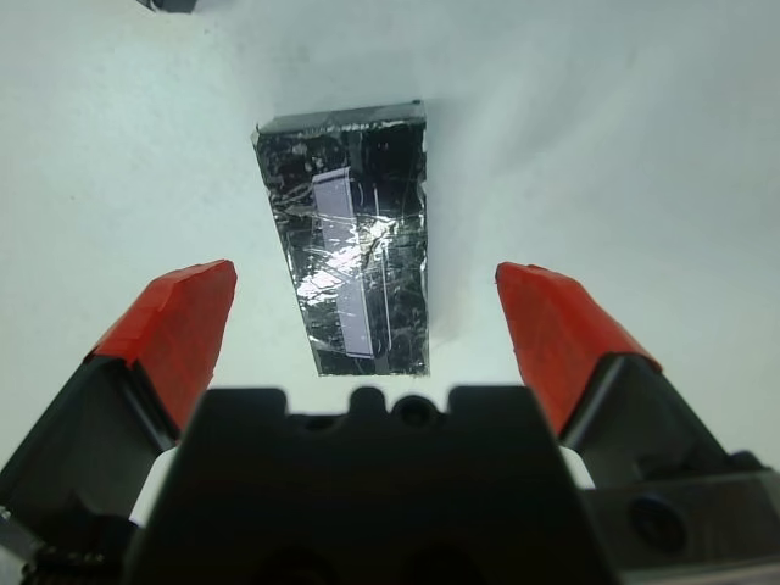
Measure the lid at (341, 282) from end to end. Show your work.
Physical size ≈ 12.3 cm
Endpoints: (339, 110), (343, 375)
Size in pixels = √((343 - 339)² + (375 - 110)²) = 265 px
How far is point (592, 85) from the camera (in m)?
0.131
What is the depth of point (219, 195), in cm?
16.8
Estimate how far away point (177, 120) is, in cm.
15.0
